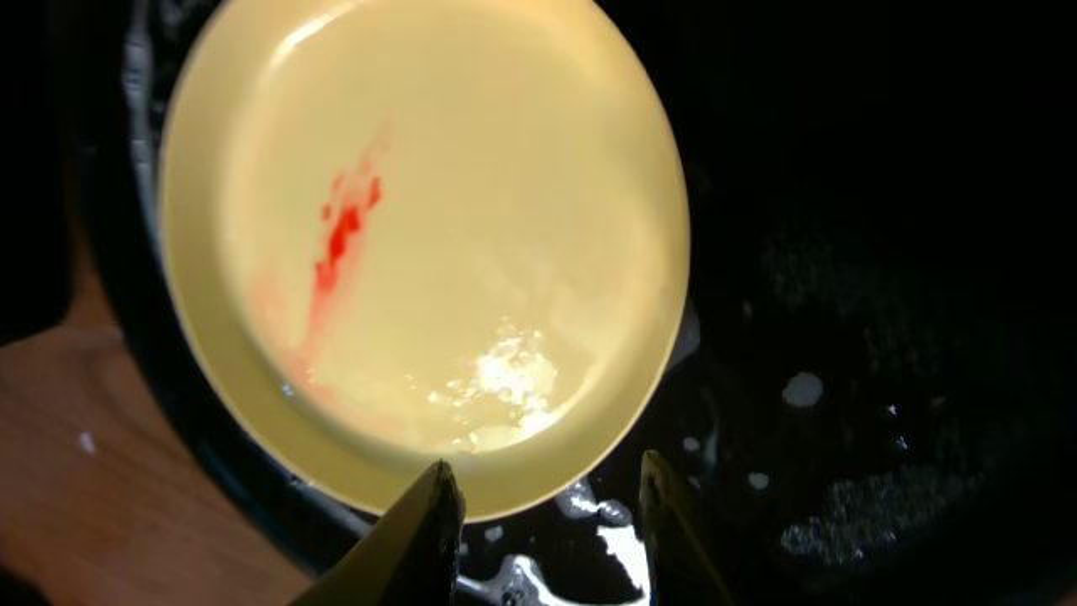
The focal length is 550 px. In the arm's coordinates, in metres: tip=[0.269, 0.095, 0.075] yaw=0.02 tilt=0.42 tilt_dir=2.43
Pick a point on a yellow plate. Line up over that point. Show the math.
Yellow plate: pixel (424, 204)
Spot straight below the gripper: (613, 377)
Offset right in the picture ≈ -0.065 m
Offset up in the picture ≈ 0.052 m
Picture right, in the arm's axes = (cos(yaw), sin(yaw)) = (cos(0.02), sin(0.02)) = (1.000, 0.020)
Picture up, in the arm's axes = (-sin(yaw), cos(yaw)) = (-0.020, 1.000)
Move = offset right × picture right + offset up × picture up = -0.065 × (1.000, 0.020) + 0.052 × (-0.020, 1.000) = (-0.066, 0.051) m
Target = tip + move = (0.269, 0.095) + (-0.066, 0.051) = (0.203, 0.146) m
Distance to move = √((-0.066)² + 0.051²) = 0.083 m
Lined up to begin with (within 0.02 m)? 0.083 ≥ 0.02, so no
